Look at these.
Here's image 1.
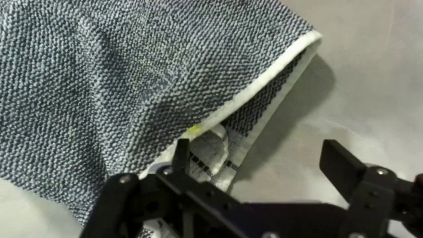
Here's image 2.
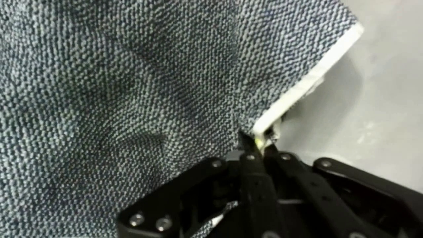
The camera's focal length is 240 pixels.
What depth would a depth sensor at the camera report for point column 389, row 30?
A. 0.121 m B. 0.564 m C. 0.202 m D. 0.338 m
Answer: C
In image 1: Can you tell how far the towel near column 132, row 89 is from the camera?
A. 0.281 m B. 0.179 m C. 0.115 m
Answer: B
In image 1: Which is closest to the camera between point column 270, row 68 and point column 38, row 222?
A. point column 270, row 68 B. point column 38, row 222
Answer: A
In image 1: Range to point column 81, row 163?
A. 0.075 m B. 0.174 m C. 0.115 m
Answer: B
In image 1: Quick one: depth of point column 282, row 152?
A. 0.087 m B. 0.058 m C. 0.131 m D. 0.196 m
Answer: D
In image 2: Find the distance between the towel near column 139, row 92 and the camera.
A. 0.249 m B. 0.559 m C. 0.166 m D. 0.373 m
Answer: C
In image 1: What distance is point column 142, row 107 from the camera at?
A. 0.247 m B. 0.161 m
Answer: B
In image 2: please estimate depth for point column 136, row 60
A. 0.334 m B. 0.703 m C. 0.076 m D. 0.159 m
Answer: D
